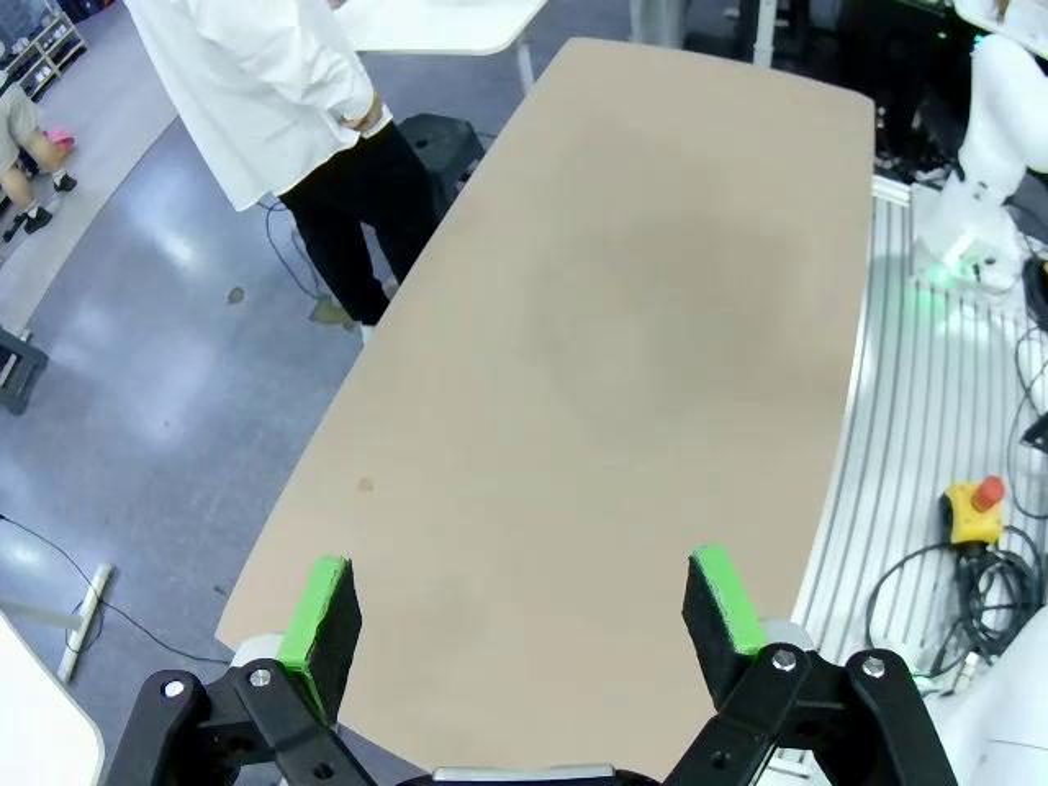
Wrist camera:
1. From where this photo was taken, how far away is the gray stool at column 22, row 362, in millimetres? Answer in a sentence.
The image puts the gray stool at column 22, row 362 at a depth of 2171 mm.
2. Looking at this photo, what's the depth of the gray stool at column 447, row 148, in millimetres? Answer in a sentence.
The gray stool at column 447, row 148 lies at roughly 1623 mm from the camera.
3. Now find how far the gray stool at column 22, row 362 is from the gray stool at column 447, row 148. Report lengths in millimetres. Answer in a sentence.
The estimated distance from the gray stool at column 22, row 362 to the gray stool at column 447, row 148 is 2360 mm.
